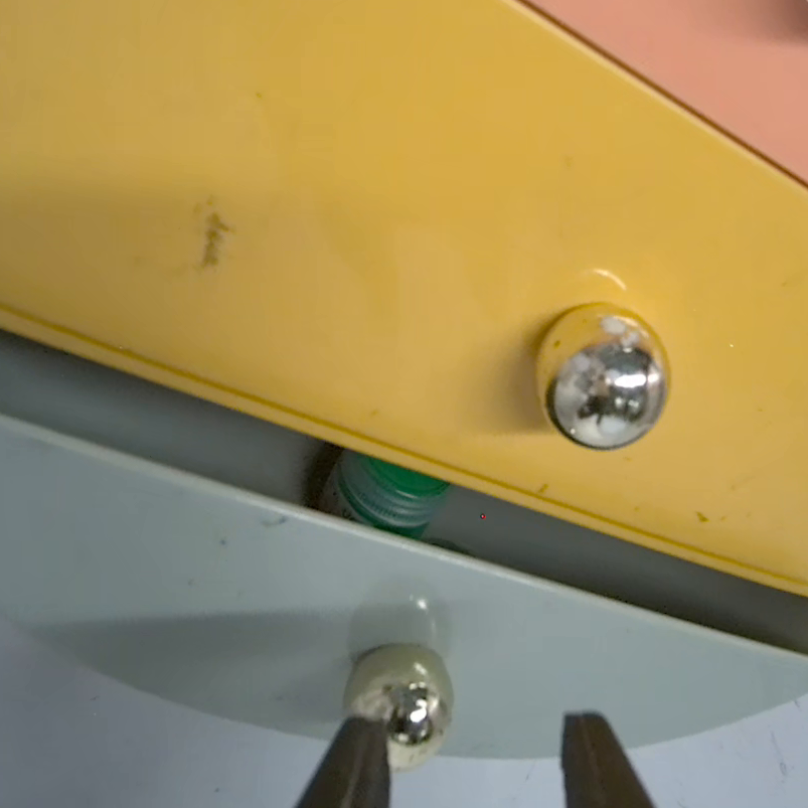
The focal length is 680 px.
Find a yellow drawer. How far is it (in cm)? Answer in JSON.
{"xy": [228, 147], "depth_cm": 7.1}
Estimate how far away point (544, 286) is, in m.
0.08
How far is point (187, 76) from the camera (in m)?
0.07
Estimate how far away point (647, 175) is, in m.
0.08
